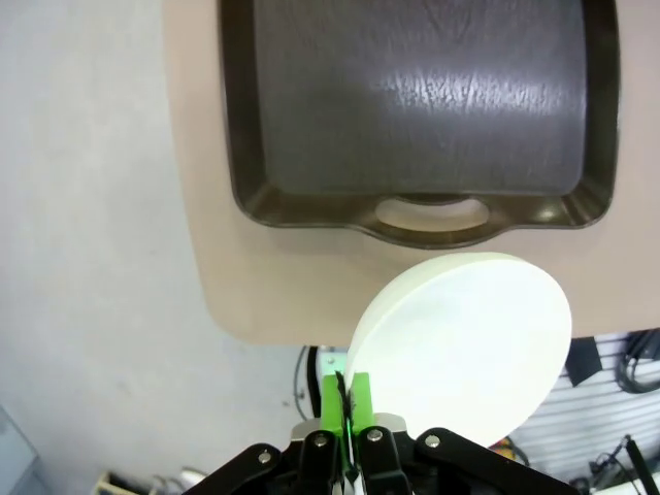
3D distance between the surface at (x=253, y=291) and the cream-white bowl at pixel (x=464, y=345) ... 22.0 cm.
farther object (the surface at (x=52, y=418) | the cream-white bowl at pixel (x=464, y=345)) ... The surface at (x=52, y=418).
the surface at (x=551, y=233) behind the surface at (x=492, y=21) (depth) ... 5.8 cm.
which farther the surface at (x=609, y=22) or the surface at (x=143, y=321) ... The surface at (x=143, y=321).
the surface at (x=348, y=162) depth estimate ... 27.2 cm.
the surface at (x=253, y=291) depth (from camera) ... 33.1 cm.
point-to-point distance the surface at (x=143, y=321)–the surface at (x=551, y=233) ... 155.2 cm.
